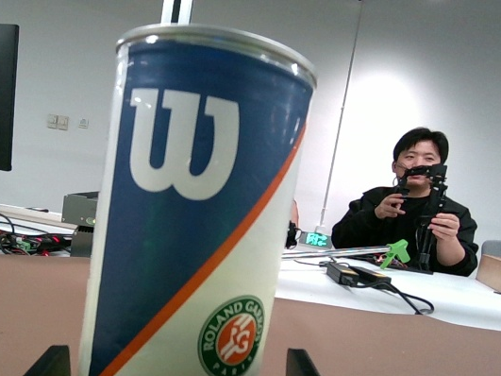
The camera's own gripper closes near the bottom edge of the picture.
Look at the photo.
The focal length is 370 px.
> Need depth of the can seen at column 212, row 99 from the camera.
Roughly 0.103 meters from the viewpoint.
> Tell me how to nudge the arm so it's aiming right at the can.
Approximately 0.013 meters to the right and 0.104 meters up.
